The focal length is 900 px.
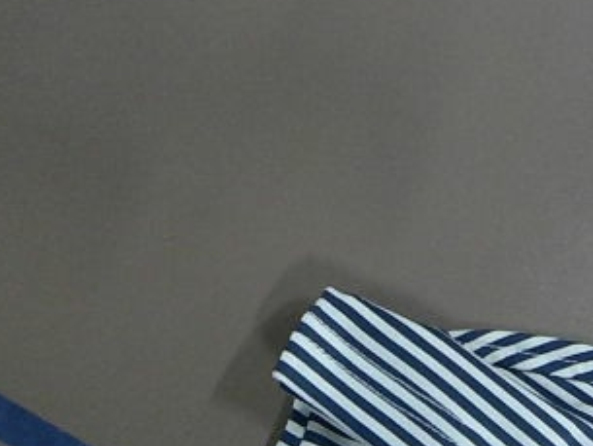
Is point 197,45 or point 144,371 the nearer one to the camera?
point 144,371

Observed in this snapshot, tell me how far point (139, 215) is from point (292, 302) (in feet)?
0.18

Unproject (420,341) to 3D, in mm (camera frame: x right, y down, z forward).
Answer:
(38, 36, 279)

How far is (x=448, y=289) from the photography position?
29.2cm

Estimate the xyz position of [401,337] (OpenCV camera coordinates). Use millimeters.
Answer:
(32, 35, 278)

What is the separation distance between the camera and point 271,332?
28.2cm

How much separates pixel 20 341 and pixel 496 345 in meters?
0.14

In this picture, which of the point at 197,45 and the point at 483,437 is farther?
the point at 197,45

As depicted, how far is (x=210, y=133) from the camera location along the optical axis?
0.954 feet

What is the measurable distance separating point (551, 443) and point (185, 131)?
0.487 feet

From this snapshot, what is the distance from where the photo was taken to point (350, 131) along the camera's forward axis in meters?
0.30

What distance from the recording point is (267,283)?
0.28 meters

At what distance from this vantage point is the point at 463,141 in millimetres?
302

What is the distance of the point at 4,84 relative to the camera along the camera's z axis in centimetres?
28.5

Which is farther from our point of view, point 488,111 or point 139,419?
point 488,111

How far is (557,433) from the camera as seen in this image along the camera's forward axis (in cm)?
27.8

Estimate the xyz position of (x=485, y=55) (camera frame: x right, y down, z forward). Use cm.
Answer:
(6.6, -5.8, 30.9)

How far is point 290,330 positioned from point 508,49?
0.12m

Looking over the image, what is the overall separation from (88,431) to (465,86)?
0.16 m

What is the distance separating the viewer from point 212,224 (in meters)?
0.28
